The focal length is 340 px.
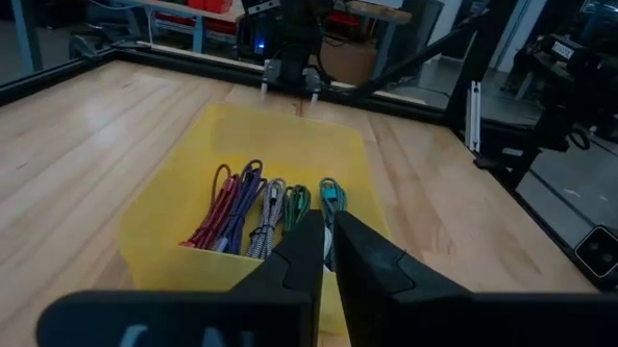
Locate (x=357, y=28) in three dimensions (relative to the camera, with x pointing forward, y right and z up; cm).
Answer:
(242.7, 35.3, 104.7)

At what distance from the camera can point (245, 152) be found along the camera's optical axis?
0.425 metres

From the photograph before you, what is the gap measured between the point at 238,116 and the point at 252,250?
0.179m

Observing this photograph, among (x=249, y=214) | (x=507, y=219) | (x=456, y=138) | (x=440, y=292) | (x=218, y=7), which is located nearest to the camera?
(x=440, y=292)

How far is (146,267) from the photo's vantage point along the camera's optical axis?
21.2 cm

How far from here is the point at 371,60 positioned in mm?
2336

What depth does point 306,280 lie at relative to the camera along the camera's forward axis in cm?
6.3

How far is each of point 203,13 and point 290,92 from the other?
5.058 ft

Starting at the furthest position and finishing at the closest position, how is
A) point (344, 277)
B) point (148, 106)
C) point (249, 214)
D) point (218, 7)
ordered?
point (218, 7)
point (148, 106)
point (249, 214)
point (344, 277)

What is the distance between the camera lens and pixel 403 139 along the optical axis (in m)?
0.632

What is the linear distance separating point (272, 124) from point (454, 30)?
0.476 metres

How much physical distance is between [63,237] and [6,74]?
305.6 centimetres

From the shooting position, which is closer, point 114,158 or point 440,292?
point 440,292

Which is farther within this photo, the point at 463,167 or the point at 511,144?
the point at 511,144

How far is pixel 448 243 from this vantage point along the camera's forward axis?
0.376 m

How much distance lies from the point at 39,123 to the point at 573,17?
20.430 ft

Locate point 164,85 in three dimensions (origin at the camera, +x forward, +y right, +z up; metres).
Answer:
(0.605, -0.264, 0.159)

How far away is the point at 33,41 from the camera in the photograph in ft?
7.714

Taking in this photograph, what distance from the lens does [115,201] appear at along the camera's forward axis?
31.5 cm

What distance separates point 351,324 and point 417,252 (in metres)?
0.283

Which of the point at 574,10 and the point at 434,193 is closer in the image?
the point at 434,193

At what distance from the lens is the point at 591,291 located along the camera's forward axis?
1.174 feet

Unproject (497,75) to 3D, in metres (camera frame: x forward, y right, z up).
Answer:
(5.211, 2.911, 1.513)
